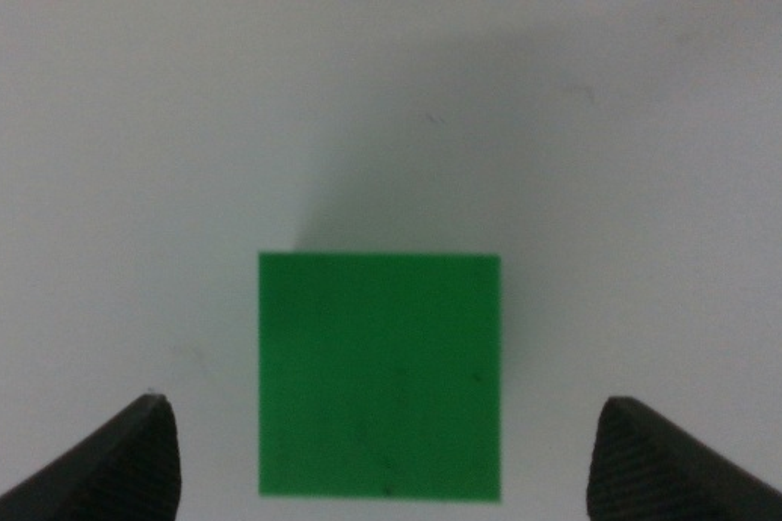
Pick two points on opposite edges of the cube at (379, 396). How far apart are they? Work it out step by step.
True span ≈ 4.7 cm
Opposite edges: (379, 252), (379, 497)
Span in pixels = 497 - 252 = 245 px
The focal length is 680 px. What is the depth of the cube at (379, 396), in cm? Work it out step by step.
Depth = focal length * true span / span in pixels = 680 * 4.7 / 245 = 13.0 cm
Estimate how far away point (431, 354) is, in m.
0.133
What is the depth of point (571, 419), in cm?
17.9
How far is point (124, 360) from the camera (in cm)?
18.4
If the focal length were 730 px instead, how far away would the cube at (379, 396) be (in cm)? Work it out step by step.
Depth = focal length * true span / span in pixels = 730 * 4.7 / 245 = 14.0 cm
